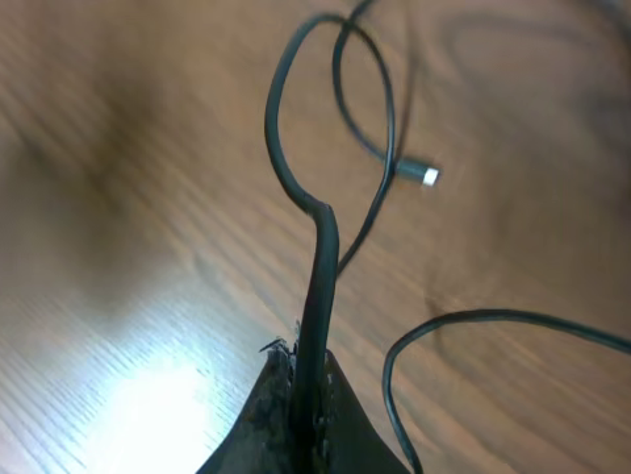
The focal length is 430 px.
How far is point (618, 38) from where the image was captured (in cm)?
29.8

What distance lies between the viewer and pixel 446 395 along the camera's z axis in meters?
0.282

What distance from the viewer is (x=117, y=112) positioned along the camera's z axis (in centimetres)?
31.7

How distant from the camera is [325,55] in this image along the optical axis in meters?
0.311

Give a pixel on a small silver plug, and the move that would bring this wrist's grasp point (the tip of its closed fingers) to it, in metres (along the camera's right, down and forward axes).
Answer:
(429, 177), offset (0.083, -0.075, 0.202)

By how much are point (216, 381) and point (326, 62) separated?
240 millimetres

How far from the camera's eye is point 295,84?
1.017ft

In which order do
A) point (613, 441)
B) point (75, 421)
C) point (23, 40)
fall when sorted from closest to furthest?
point (613, 441)
point (75, 421)
point (23, 40)

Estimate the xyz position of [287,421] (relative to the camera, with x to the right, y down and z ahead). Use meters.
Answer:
(-0.005, 0.030, 0.069)

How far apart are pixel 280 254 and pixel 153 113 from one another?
0.145 meters

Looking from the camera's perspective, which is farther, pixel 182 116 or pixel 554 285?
pixel 182 116

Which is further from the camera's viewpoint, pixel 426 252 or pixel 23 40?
pixel 23 40

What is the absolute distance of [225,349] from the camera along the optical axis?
0.294 m

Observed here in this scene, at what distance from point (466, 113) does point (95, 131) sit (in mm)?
273

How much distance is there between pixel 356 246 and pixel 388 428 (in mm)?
121

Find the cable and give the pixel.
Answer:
[317,263]

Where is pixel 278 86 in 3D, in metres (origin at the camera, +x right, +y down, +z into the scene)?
(-0.028, -0.110, 0.311)

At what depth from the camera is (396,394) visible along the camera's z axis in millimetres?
284

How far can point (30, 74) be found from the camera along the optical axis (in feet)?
1.066
